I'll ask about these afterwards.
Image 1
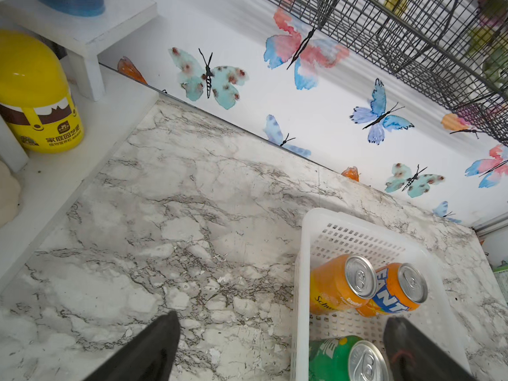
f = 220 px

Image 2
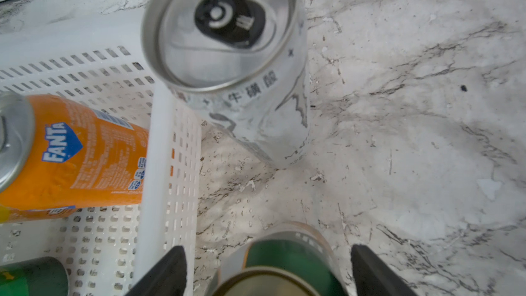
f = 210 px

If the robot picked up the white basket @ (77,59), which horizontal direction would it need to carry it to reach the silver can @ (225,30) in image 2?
right

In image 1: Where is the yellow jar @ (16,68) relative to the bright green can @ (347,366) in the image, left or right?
left

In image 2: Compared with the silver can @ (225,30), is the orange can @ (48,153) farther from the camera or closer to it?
farther

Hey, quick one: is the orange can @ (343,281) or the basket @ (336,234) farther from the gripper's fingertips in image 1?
the basket

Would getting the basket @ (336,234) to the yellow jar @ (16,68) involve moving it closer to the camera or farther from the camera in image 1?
closer

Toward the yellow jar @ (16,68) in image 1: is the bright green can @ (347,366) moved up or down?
up

